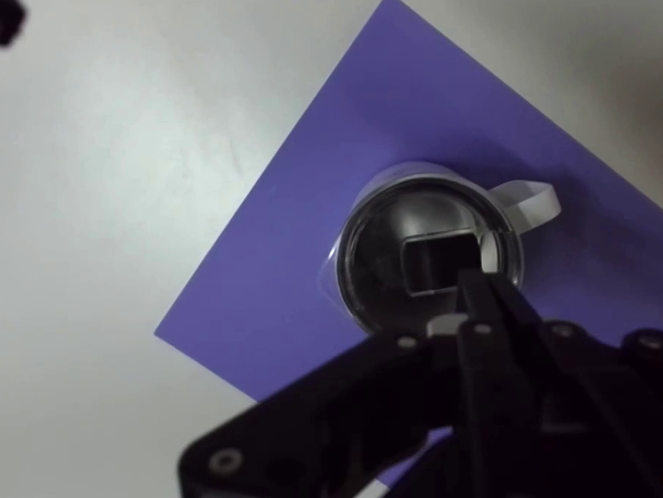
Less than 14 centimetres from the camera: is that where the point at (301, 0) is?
No.
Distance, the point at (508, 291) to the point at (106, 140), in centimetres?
About 28.5 centimetres.
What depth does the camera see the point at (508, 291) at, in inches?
About 5.8 inches.
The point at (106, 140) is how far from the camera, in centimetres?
About 34.9 centimetres.
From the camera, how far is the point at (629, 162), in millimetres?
About 316 millimetres.
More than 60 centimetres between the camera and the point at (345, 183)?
No.
